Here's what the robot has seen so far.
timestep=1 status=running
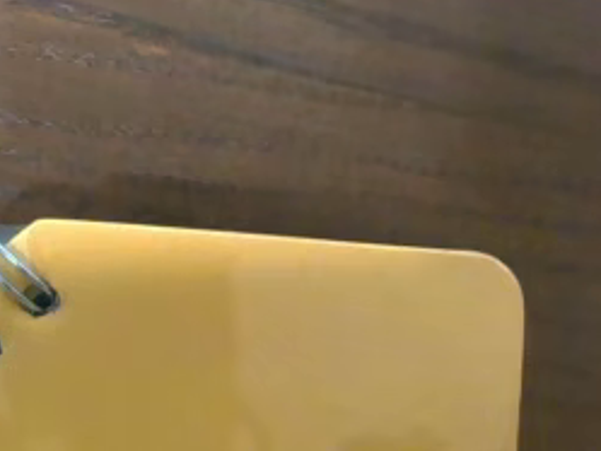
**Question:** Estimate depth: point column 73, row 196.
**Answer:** 10.2 centimetres

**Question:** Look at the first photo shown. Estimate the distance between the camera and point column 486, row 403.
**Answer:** 9.7 centimetres

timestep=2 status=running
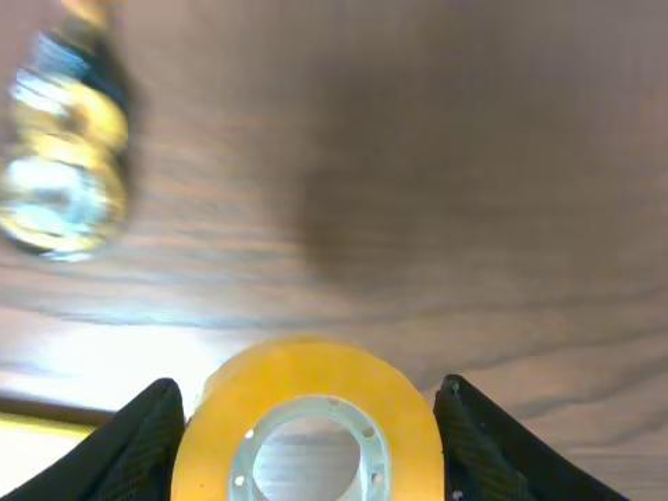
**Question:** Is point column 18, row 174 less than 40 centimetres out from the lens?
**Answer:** yes

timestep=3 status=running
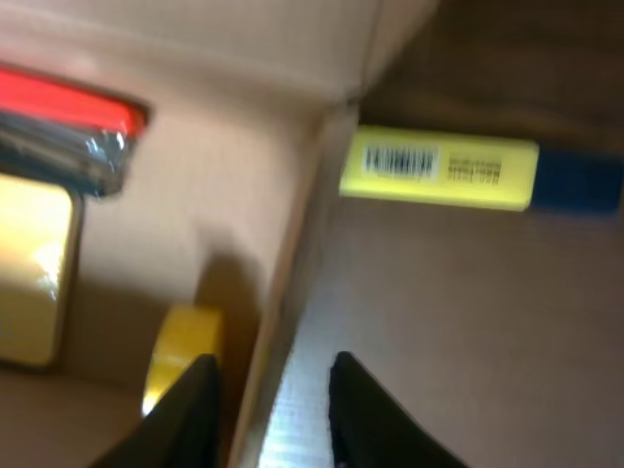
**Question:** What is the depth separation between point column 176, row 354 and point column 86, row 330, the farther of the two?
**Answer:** 4.7 centimetres

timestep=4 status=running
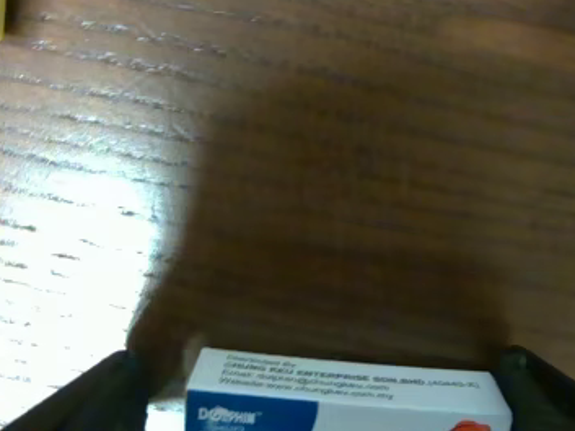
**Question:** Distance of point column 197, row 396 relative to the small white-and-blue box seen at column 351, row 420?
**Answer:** 2.4 centimetres

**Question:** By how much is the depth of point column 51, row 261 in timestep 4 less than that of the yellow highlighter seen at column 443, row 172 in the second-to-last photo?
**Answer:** 7.6 centimetres

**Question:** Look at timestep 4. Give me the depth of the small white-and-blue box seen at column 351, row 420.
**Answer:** 8.2 centimetres

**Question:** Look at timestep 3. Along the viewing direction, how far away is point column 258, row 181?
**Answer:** 18.0 centimetres

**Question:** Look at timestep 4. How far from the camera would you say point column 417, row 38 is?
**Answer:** 7.9 centimetres

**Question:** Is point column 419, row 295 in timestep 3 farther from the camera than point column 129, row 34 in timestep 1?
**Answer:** yes

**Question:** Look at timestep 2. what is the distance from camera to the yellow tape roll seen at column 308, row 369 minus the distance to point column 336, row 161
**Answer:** -10.1 centimetres

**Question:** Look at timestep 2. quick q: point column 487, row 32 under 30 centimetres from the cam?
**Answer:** yes

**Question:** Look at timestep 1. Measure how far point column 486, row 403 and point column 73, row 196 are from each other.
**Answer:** 5.8 centimetres

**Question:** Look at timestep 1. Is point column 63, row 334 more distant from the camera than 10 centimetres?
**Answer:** no

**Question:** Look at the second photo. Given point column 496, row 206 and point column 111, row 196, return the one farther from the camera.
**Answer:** point column 496, row 206

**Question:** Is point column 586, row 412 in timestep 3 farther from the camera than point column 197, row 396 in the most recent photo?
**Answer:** yes

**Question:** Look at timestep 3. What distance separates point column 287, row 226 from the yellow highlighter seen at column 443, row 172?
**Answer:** 6.5 centimetres

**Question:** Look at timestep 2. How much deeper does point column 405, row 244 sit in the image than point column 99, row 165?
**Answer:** 3.1 centimetres

